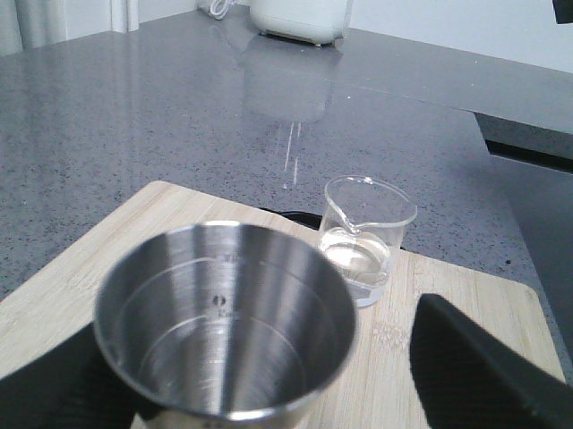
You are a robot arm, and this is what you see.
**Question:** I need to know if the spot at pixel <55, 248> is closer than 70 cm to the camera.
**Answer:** Yes.

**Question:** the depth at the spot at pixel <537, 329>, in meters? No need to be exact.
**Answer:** The camera is 0.26 m from the spot at pixel <537, 329>.

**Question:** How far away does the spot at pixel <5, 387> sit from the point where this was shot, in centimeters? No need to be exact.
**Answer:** Its depth is about 7 cm.

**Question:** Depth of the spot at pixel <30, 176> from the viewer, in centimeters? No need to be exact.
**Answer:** I'd say 34 cm.

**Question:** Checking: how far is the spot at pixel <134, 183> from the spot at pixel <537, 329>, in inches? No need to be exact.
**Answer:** I get 12 in.

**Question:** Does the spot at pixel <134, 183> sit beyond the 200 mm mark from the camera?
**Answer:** Yes.

